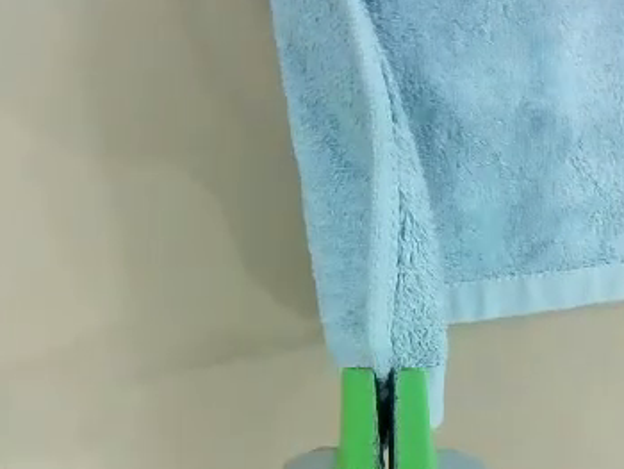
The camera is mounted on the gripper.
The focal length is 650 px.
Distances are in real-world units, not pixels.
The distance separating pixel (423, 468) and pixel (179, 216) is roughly 0.14 m.
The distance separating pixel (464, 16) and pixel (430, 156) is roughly 0.05 m.
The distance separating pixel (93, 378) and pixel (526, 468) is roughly 0.20 m.
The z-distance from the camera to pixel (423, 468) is 0.11 m.
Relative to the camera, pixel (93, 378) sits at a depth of 0.24 m.
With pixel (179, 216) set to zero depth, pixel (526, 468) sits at 0.05 m.
